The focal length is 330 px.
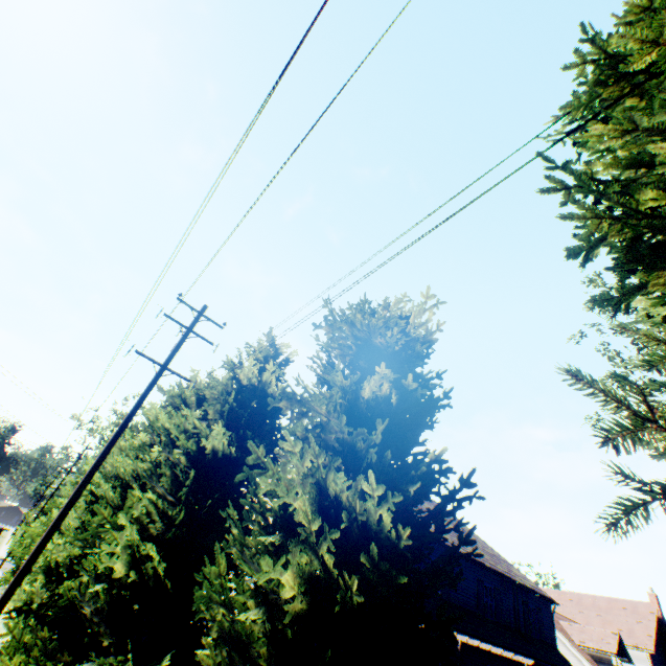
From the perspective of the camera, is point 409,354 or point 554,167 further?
point 409,354

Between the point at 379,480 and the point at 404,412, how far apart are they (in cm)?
115

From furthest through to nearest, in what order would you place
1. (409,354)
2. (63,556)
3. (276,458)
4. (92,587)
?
(63,556) > (276,458) > (92,587) > (409,354)

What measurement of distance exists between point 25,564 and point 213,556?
14.1ft

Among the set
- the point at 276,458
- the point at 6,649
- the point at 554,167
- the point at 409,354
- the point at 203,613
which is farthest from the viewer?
the point at 276,458

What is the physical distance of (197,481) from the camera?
843 centimetres

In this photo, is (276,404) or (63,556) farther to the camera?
(63,556)

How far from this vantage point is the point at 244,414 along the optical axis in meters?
9.12

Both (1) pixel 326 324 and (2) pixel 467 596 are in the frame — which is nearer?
(1) pixel 326 324

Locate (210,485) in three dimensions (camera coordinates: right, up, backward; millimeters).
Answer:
(-3164, -3965, -8628)

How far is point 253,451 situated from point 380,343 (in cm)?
261

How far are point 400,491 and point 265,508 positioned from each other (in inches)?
71.6

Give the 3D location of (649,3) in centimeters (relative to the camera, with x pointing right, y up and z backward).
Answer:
(311, 322, -329)

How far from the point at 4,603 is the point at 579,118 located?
14.8 m

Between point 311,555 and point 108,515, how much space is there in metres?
7.02

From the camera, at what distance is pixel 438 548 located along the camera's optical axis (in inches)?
714

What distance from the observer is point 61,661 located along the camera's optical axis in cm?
875

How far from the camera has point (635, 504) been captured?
4.60ft

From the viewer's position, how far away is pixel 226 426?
909 centimetres

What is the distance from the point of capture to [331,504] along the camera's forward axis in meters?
3.60

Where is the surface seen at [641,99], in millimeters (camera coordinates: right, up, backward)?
(3282, 2473, -3569)

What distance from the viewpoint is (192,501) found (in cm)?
852

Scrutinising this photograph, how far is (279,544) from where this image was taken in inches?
154
